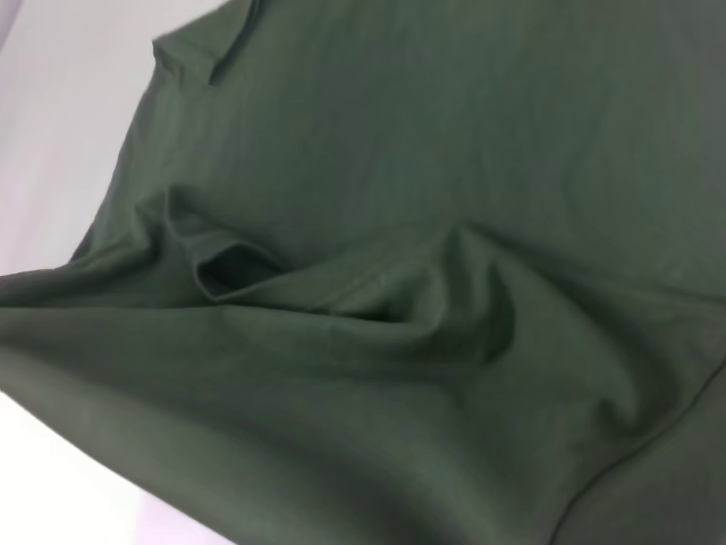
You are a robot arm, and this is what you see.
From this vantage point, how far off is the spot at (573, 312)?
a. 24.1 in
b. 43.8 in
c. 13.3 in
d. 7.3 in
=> c.
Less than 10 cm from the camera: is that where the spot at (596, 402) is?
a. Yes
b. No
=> b.
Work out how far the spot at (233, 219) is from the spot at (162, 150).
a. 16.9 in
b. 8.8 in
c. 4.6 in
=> c.
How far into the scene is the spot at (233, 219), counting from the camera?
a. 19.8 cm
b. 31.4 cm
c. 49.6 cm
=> c.
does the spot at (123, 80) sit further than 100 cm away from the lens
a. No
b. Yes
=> a.
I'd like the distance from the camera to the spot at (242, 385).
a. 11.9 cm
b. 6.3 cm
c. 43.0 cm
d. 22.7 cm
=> c.
